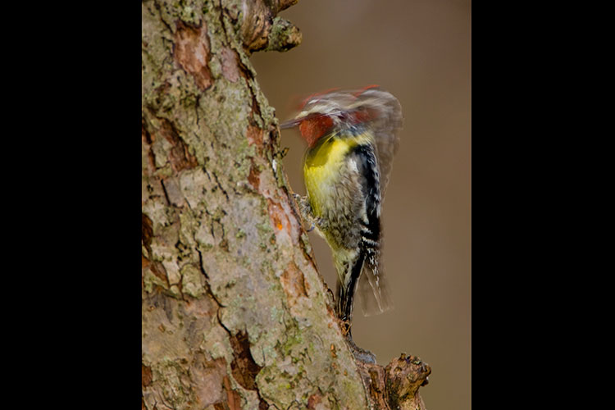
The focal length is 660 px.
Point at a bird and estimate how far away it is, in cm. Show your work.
Location: (351, 186)
Edge pixels: (343, 90), (351, 339)
Size in pixels = √((351 − 343)² + (339 − 90)²) = 249 px
Physical size ≈ 19.0 cm
Depth = focal length × physical size / size in pixels = 660 × 19.0 / 249 = 50.4 cm
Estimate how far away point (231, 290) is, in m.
0.326
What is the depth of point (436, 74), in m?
0.618
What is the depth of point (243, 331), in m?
0.328
